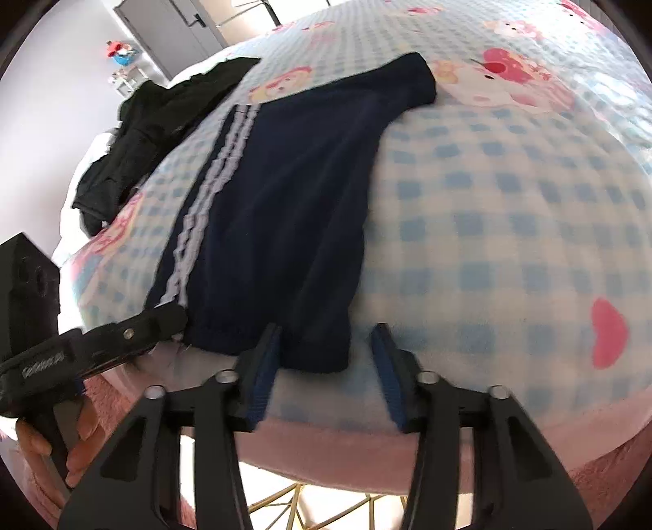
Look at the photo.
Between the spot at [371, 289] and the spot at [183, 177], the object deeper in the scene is the spot at [183, 177].
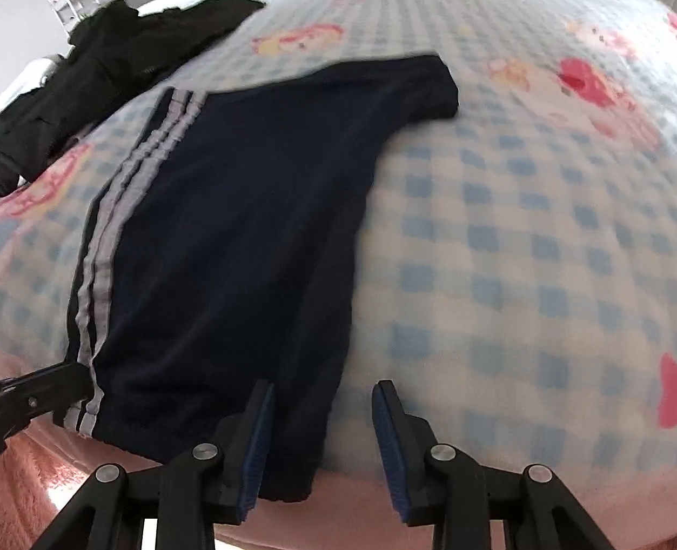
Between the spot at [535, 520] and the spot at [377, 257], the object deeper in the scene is the spot at [377, 257].
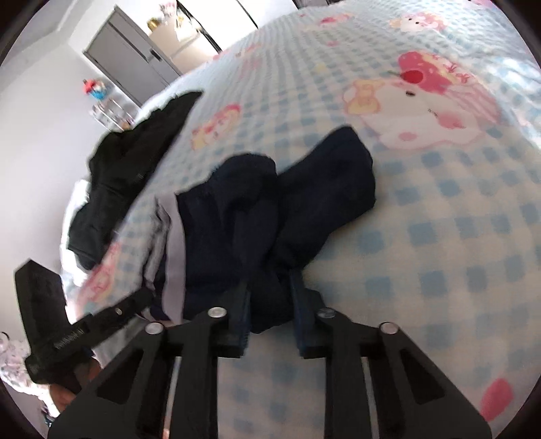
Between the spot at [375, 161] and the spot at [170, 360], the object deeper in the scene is the spot at [375, 161].
